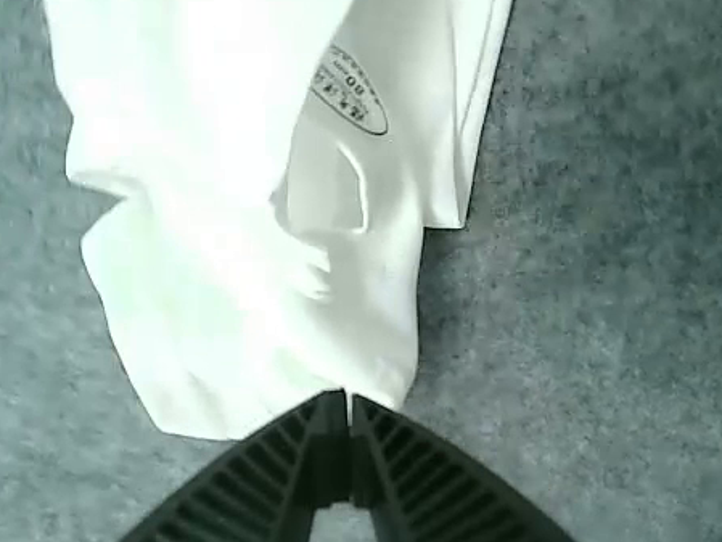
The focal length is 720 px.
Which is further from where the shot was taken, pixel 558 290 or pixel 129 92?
pixel 558 290

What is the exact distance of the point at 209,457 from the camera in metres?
0.25

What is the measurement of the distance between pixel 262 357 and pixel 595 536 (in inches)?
4.48

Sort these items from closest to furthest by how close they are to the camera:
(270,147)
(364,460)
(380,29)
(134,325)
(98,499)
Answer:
(364,460) < (270,147) < (134,325) < (380,29) < (98,499)

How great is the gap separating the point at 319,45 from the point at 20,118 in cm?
14.5

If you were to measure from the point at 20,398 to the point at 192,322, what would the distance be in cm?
11.0

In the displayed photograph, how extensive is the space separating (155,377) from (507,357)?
10.2 cm

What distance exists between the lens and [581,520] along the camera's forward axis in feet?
0.70

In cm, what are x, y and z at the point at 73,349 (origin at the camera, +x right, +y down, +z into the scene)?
(-9.9, 2.7, 25.5)

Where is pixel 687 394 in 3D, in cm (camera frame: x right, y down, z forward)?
(9.4, 3.6, 20.5)

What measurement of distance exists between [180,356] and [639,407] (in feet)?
0.43

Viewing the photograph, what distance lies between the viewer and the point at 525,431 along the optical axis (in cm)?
21.7

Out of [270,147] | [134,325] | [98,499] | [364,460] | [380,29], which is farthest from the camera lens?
[98,499]

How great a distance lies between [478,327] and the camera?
0.720 ft

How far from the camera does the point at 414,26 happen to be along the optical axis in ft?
0.69

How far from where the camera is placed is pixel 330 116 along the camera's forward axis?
0.590 ft

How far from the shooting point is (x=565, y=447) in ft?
0.70

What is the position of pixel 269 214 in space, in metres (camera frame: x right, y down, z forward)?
(-0.020, -0.012, 0.162)

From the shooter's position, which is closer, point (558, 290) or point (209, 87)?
point (209, 87)

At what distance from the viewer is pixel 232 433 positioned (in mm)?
230

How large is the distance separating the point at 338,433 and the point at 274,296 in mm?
64

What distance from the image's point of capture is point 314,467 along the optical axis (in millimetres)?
117

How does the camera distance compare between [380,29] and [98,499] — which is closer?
[380,29]
